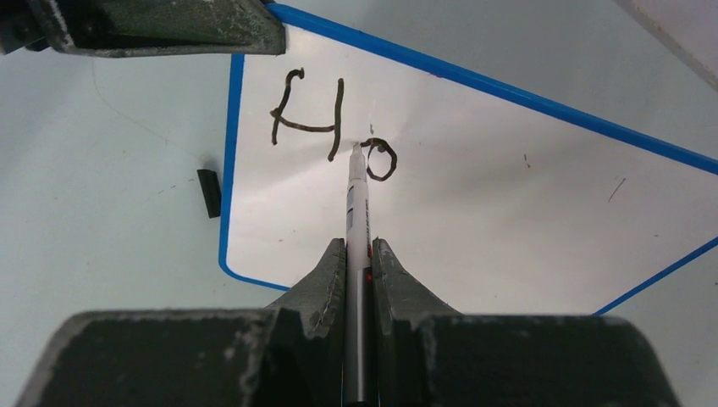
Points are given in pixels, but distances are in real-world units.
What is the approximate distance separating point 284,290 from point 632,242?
252 millimetres

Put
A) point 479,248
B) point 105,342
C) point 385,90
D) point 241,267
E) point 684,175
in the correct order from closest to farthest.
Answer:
1. point 105,342
2. point 385,90
3. point 684,175
4. point 479,248
5. point 241,267

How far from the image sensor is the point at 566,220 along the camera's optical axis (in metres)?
0.222

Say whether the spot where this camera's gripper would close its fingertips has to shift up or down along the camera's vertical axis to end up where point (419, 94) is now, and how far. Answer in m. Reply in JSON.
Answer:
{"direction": "up", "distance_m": 0.069}

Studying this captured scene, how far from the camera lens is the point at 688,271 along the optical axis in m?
0.387

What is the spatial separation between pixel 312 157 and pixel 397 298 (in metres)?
0.130

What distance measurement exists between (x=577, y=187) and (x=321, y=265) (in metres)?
0.163

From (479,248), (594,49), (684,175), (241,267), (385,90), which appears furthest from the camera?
(594,49)

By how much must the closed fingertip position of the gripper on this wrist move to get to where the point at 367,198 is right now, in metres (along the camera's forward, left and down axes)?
(0.018, -0.003, -0.020)

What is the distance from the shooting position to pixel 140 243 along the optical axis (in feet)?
0.989

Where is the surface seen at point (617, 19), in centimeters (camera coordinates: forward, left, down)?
(39.1, -27.8, -20.1)

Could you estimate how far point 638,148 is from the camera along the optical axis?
18.1cm

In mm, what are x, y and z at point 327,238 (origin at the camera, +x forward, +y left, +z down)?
(250, 24, 23)

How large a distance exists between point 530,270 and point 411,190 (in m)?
0.116

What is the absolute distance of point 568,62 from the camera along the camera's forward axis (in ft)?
1.240

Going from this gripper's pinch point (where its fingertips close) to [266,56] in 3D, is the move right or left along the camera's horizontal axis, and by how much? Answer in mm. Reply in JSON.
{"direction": "left", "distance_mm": 42}

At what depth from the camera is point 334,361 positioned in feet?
0.241

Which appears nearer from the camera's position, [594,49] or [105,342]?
[105,342]

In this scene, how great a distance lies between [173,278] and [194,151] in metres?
0.109

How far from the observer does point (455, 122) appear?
0.588ft

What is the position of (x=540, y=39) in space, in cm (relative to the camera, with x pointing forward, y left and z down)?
(37.4, -18.5, -17.1)

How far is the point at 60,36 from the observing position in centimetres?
13.5

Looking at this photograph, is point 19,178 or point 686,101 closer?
point 19,178

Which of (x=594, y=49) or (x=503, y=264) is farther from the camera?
(x=594, y=49)

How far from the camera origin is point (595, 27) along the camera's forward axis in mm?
386

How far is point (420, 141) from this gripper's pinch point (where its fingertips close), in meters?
0.071

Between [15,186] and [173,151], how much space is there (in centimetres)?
12.2
